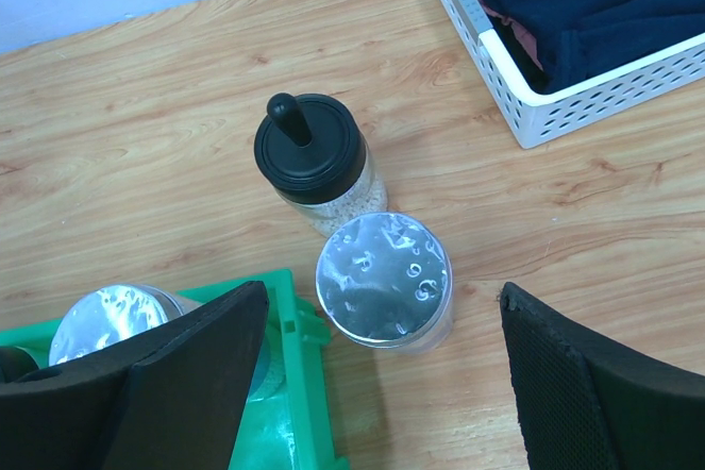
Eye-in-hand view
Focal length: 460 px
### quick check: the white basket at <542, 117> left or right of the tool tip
Right!

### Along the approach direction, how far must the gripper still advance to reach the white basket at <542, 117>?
About 17.4 centimetres.

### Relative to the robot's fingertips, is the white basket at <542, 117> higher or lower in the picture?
Higher.

